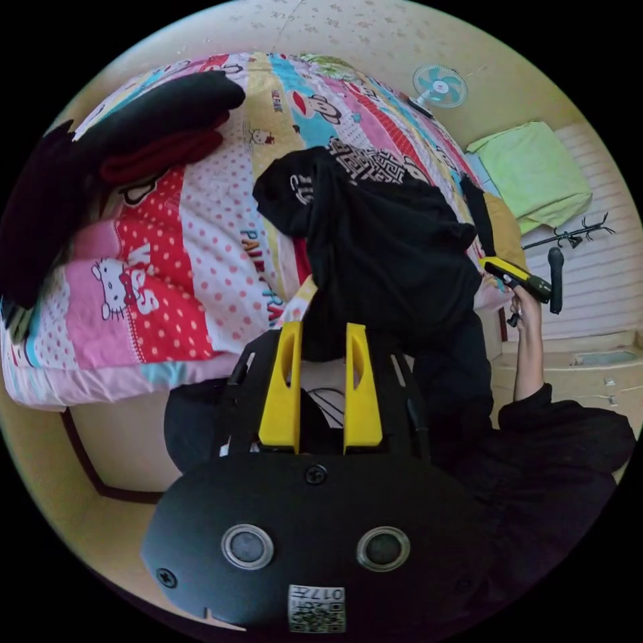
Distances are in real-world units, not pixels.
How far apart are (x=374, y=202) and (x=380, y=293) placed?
0.448ft

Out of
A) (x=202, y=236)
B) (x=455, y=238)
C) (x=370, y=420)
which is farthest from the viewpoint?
(x=455, y=238)

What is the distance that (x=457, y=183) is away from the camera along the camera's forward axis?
1.586 ft

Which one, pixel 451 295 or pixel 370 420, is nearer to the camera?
pixel 370 420

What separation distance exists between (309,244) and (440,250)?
0.285 metres

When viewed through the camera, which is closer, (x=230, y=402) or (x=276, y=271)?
(x=230, y=402)

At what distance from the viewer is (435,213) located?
1.046ft

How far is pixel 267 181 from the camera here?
20.2cm

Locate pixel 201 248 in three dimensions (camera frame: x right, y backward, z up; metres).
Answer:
(-0.129, -0.165, 0.083)

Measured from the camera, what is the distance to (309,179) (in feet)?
0.731

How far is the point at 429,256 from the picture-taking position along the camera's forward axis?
302 mm

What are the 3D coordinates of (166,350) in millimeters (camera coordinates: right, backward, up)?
(-160, -154, -23)

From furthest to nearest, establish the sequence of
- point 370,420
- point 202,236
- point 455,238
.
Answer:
point 455,238, point 202,236, point 370,420

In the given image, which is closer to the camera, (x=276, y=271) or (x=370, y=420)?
(x=370, y=420)

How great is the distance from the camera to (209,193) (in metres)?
0.185

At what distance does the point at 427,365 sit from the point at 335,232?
16.16 inches

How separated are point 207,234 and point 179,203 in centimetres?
7.3

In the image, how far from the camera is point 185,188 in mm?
171

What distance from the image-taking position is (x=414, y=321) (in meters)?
0.308

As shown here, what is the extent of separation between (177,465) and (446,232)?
1.876 feet

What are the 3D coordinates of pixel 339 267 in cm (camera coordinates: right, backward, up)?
(2.0, -23.2, 7.6)

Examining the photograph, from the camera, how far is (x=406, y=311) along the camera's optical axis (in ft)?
0.954

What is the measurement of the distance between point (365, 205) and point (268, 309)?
184mm
